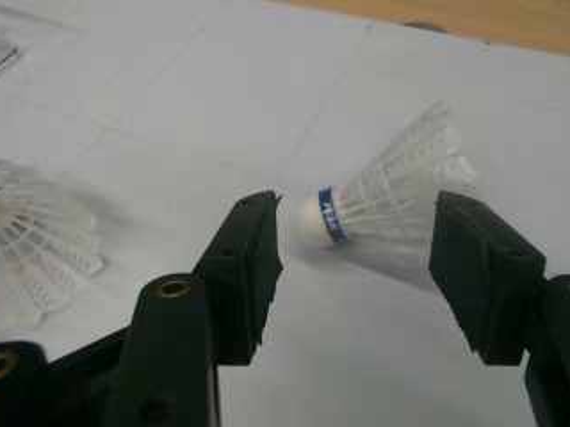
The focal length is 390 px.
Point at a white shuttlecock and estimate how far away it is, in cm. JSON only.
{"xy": [25, 260], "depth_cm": 19.6}
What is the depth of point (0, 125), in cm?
25.3
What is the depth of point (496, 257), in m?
0.07
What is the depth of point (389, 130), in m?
0.22
